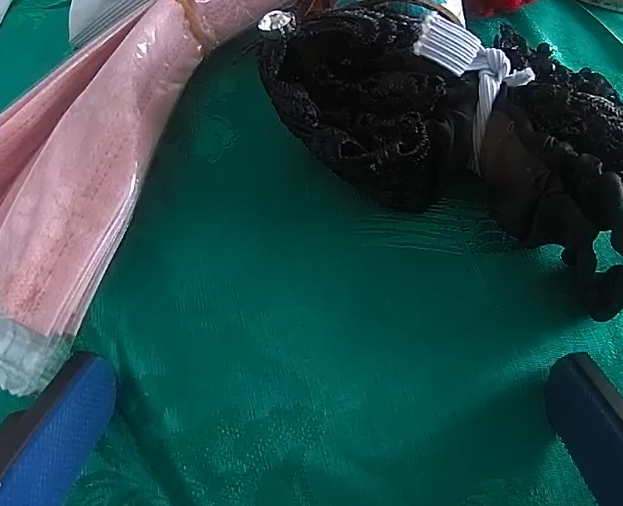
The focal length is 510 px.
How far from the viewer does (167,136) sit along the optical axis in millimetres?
147

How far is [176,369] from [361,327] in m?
0.04

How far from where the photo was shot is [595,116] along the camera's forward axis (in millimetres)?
106

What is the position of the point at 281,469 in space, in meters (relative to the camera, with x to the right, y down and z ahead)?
(-0.006, 0.045, 0.098)

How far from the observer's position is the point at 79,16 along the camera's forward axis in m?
0.17

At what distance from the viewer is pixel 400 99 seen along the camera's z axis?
0.364 feet

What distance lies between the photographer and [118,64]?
0.11 metres

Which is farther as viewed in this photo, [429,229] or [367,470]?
[429,229]

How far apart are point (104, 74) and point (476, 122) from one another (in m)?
0.09

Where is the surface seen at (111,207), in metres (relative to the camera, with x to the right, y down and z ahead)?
(-0.043, -0.009, 0.104)

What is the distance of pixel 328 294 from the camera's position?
0.392 ft

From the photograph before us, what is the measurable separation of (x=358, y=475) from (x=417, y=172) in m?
0.07

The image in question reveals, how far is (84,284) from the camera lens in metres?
0.10

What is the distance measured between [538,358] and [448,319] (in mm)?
24

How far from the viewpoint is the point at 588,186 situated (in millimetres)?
98

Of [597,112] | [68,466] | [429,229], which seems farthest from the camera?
[429,229]

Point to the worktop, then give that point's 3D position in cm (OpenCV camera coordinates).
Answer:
[321, 305], at (0.2, 1.2, 11.8)
